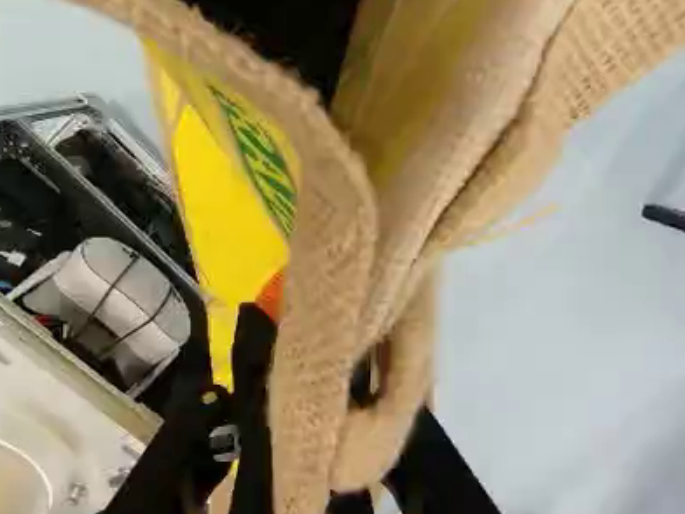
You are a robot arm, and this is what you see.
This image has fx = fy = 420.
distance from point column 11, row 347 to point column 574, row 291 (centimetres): 111.9
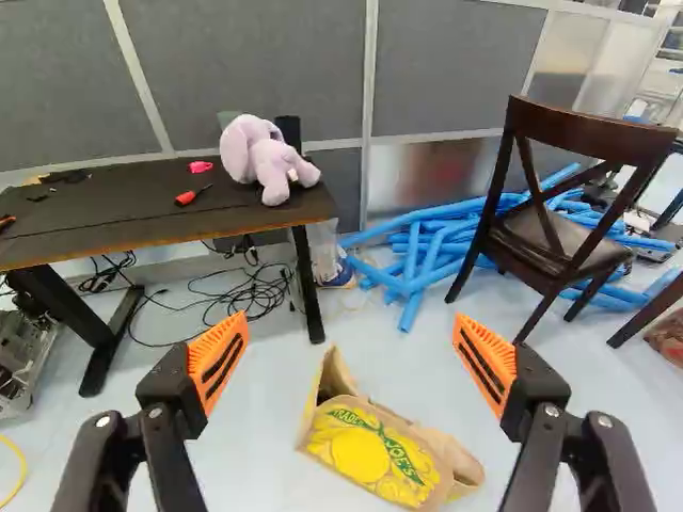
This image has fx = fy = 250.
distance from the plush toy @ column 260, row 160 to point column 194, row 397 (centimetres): 78.1
